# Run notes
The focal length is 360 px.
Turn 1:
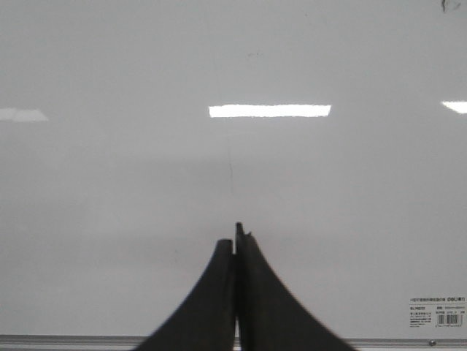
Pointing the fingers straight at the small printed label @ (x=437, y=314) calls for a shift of 184 mm to the right and 170 mm down.
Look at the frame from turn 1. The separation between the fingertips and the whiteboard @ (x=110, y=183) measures 228 mm.
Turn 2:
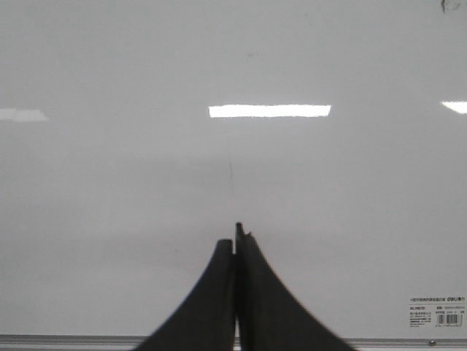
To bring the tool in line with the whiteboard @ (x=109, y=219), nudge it left.
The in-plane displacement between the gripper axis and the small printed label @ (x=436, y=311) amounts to 183 mm to the right and 168 mm down.
